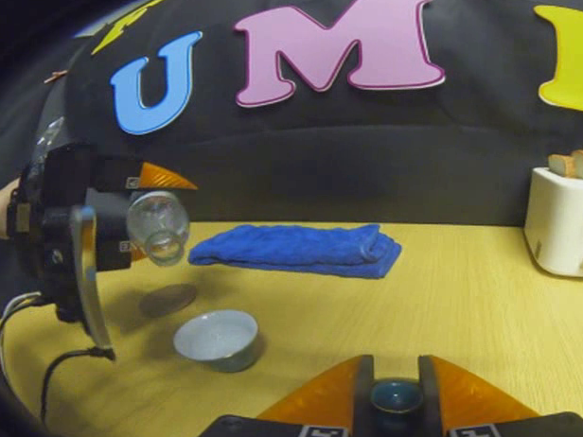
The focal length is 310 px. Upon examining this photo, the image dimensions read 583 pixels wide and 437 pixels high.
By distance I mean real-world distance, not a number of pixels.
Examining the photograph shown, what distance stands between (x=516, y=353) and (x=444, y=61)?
1.546 feet

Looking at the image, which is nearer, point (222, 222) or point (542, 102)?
point (542, 102)

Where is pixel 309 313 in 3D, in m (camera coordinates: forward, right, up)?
(0.334, 0.016, -0.123)

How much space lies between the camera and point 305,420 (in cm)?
7.7

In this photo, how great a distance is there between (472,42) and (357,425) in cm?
53.7

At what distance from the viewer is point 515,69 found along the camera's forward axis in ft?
1.075

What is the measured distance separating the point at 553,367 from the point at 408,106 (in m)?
0.461

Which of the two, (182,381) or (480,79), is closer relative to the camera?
(182,381)

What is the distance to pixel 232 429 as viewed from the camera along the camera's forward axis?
0.222 ft

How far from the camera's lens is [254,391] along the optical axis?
225 millimetres

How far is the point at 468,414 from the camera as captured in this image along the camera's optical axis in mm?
64

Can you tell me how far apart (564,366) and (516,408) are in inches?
7.46

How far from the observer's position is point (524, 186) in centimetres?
41.1

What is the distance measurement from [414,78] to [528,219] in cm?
33.9

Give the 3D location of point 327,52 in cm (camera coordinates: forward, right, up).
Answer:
(45.0, 3.4, 32.3)

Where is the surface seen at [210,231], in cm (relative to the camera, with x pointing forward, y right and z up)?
(70.7, -19.5, -2.9)

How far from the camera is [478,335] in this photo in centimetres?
22.9

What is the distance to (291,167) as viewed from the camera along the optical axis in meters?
0.590

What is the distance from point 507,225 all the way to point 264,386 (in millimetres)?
522

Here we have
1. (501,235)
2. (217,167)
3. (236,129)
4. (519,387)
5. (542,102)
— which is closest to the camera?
(519,387)

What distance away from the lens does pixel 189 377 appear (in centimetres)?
25.5

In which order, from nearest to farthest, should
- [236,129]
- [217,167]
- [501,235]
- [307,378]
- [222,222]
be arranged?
1. [307,378]
2. [501,235]
3. [236,129]
4. [217,167]
5. [222,222]

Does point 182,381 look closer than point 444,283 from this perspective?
Yes
